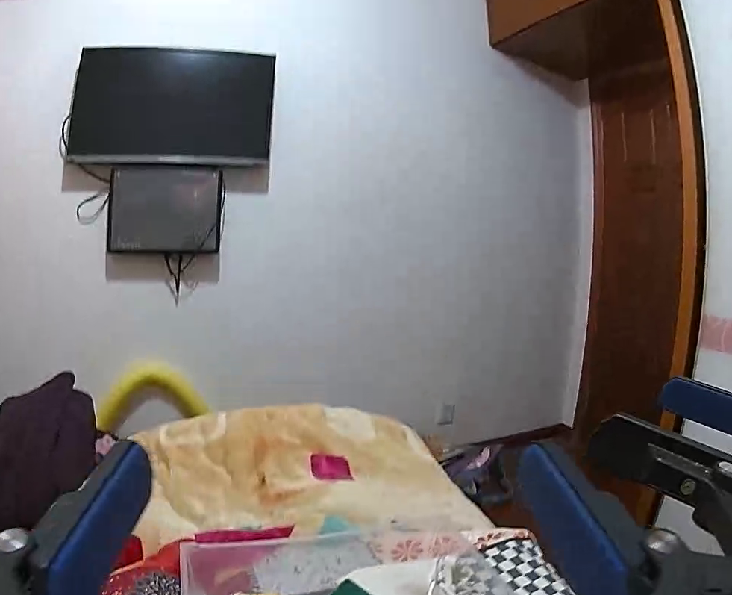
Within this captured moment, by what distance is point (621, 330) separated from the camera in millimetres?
2116

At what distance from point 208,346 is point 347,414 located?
0.780 metres

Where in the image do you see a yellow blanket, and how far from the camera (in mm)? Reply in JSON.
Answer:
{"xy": [278, 460], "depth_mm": 869}

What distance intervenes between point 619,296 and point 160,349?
84.76 inches

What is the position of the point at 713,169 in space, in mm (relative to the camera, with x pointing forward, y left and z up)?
(1108, -1109, 415)

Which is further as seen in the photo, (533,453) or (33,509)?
(33,509)

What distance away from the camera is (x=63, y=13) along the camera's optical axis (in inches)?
48.19

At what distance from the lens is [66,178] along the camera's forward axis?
4.379ft

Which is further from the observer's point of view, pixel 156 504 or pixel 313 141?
pixel 313 141

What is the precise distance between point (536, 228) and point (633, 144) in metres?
0.719

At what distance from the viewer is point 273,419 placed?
0.956m

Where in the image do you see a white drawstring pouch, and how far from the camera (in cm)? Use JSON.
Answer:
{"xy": [430, 587], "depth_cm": 30.7}

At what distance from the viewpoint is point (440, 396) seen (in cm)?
206.8

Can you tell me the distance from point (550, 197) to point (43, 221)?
7.570 feet

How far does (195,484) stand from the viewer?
0.780m

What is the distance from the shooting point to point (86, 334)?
1.419m

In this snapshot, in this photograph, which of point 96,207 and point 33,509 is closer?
point 33,509

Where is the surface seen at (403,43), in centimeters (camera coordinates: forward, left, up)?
(181.4, -17.8, 112.4)

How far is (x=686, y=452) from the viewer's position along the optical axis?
0.365ft
